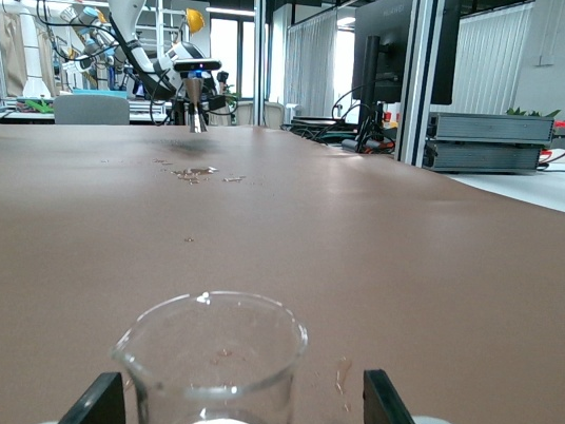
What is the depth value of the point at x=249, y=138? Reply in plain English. The point at x=249, y=138 sits about 129.8 cm away.
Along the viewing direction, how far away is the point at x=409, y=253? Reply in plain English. That's 35.6 cm.
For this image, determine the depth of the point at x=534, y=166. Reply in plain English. The point at x=534, y=166 sits about 89.8 cm away.
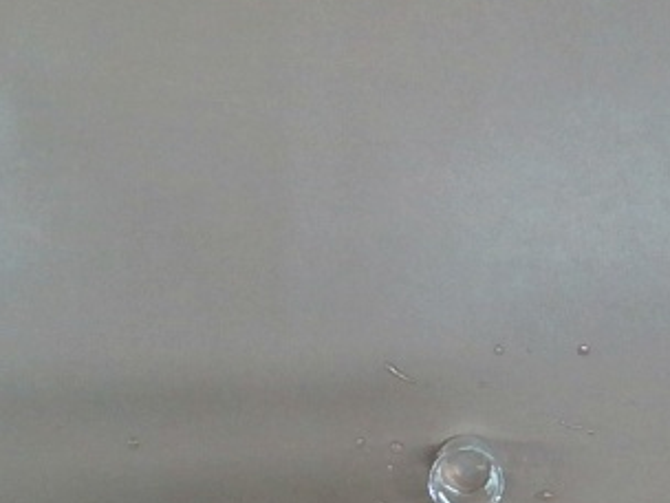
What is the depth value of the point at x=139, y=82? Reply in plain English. The point at x=139, y=82 sits about 66.5 cm away.
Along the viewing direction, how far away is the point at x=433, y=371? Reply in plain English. That's 62.9 cm.
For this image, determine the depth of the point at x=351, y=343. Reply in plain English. The point at x=351, y=343 sits about 63.8 cm away.
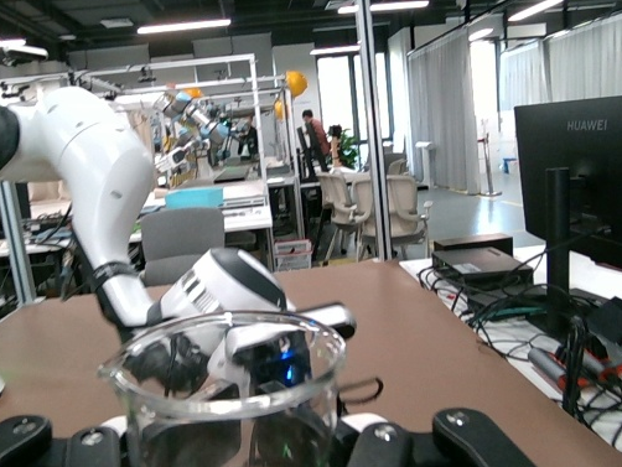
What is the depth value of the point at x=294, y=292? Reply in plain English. The point at x=294, y=292 sits about 134.1 cm away.
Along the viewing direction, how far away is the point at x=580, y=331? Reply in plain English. That's 79.5 cm.
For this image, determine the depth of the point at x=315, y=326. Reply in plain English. The point at x=315, y=326 sits about 14.0 cm away.
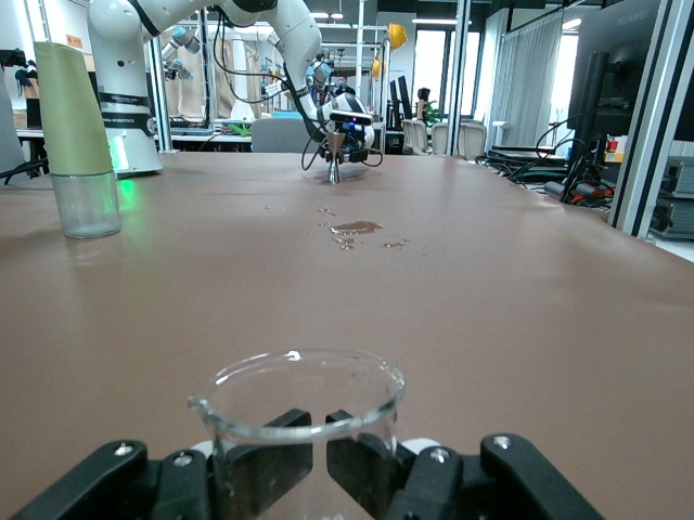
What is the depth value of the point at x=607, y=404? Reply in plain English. The point at x=607, y=404 sits about 26.3 cm away.
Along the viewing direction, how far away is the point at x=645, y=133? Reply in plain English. That's 56.7 cm.
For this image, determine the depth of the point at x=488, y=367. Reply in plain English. The point at x=488, y=367 sits about 29.9 cm away.
